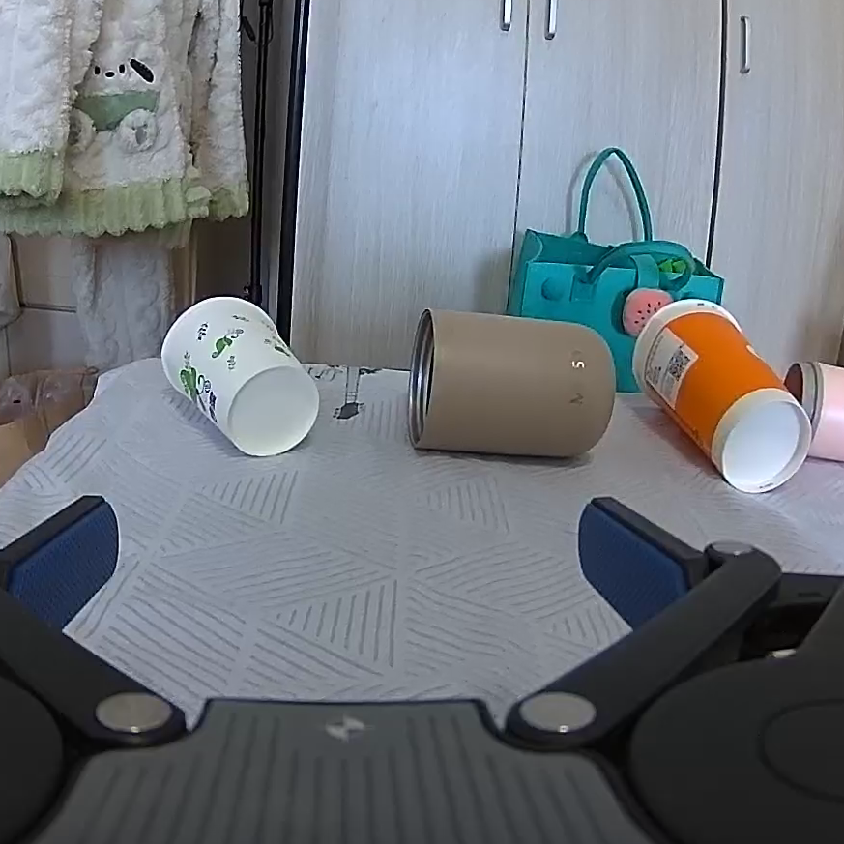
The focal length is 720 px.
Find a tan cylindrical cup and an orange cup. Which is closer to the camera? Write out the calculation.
Tan cylindrical cup: at (495, 386), depth: about 35.7 cm
Orange cup: at (694, 360), depth: about 40.2 cm
Depths: 35.7 < 40.2
Closer: tan cylindrical cup
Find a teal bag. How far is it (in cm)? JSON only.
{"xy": [565, 276], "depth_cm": 90.8}
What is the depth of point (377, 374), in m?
0.499
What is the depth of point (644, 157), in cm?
106.2
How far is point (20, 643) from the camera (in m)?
0.070
